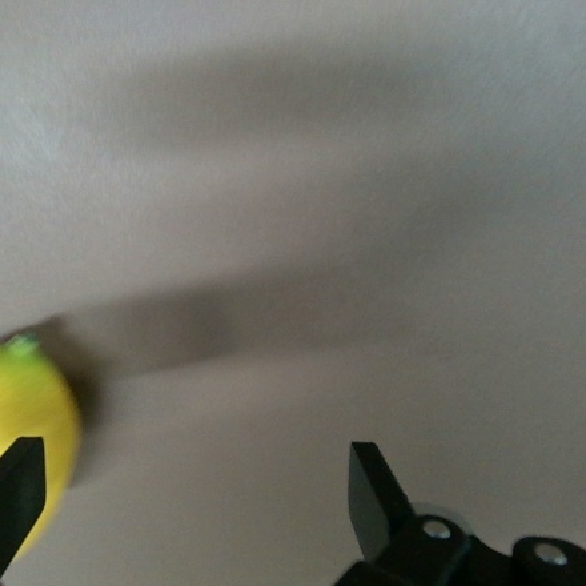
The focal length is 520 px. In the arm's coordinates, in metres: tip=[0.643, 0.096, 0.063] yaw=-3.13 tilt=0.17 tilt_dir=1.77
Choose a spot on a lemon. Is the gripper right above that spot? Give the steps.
Lemon: pixel (3, 396)
Going straight down, the gripper lands at: (201, 376)
Error right in the picture ≈ -0.070 m
Error up in the picture ≈ 0.015 m (measured parallel to the ground, though from here the point appears below the landing spot)
Picture right, in the arm's axes = (cos(yaw), sin(yaw)) = (cos(-3.13), sin(-3.13)) = (-1.000, -0.012)
Picture up, in the arm's axes = (-sin(yaw), cos(yaw)) = (0.012, -1.000)
Move = error right × picture right + error up × picture up = -0.070 × (-1.000, -0.012) + 0.015 × (0.012, -1.000) = (0.070, -0.014) m
Goal = tip + move = (0.643, 0.096) + (0.070, -0.014) = (0.713, 0.082) m
Distance to move = √(0.070² + (-0.014)²) = 0.071 m
Lined up (within 0.02 m)? 0.071 ≥ 0.02, so no
